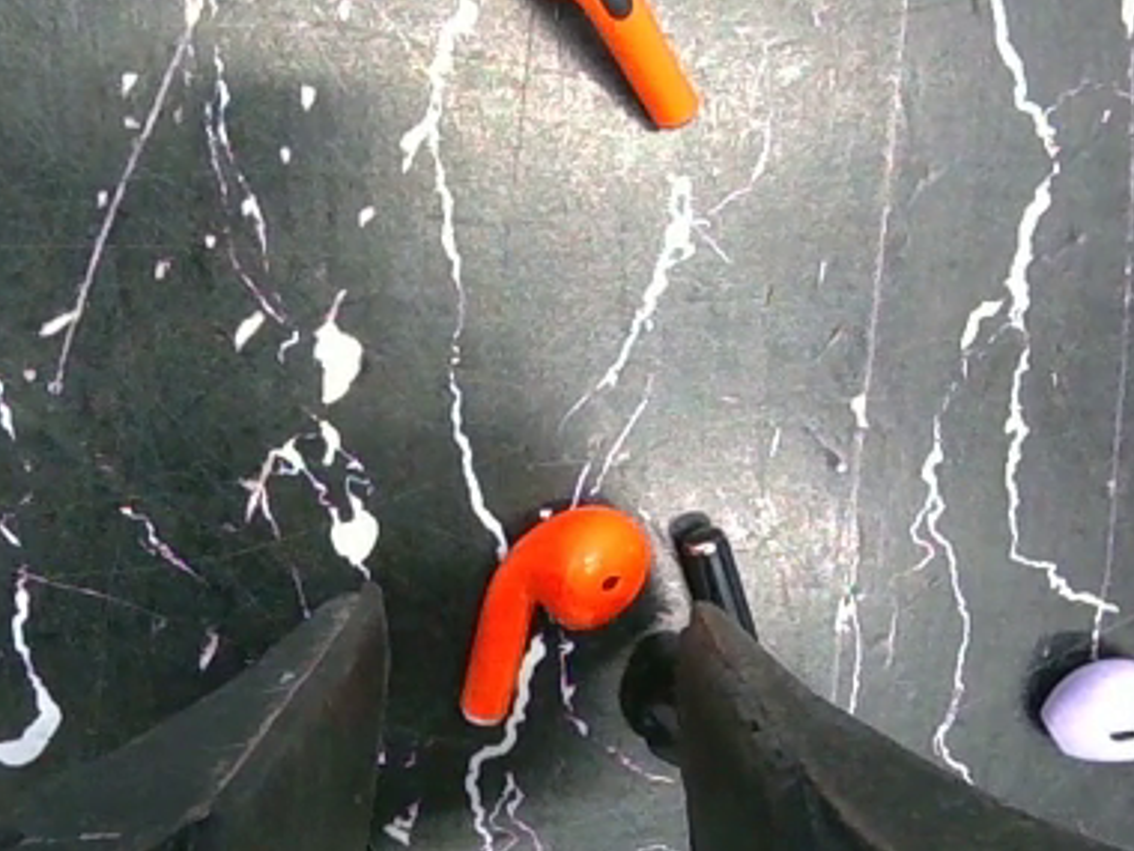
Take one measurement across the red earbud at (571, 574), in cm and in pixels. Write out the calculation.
Actual size ≈ 2.9 cm
Edge pixels: (469, 668), (632, 519)
Size in pixels = √((632 - 469)² + (668 - 519)²) = 221 px
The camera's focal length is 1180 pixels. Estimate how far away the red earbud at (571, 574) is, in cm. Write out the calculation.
Depth = focal length × actual size / size in pixels = 1180 × 2.9 / 221 = 15.5 cm
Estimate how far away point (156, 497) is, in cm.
14.2
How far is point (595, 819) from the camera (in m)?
0.164
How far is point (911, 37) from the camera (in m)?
0.146
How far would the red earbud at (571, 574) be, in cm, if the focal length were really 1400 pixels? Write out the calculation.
Depth = focal length × actual size / size in pixels = 1400 × 2.9 / 221 = 18.4 cm
